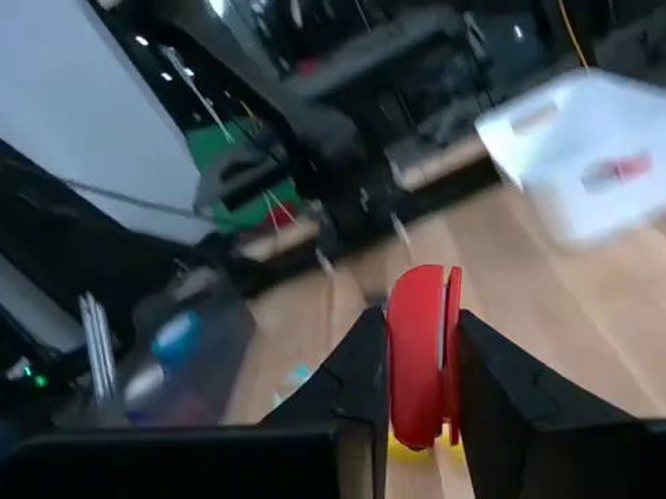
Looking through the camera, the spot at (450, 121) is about 314 cm away.
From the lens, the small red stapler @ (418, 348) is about 9 cm away.
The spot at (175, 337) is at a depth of 52 cm.
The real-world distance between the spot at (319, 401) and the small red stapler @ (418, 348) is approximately 4 cm.
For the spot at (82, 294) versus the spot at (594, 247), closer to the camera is the spot at (594, 247).
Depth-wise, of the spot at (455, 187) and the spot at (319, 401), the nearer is the spot at (319, 401).
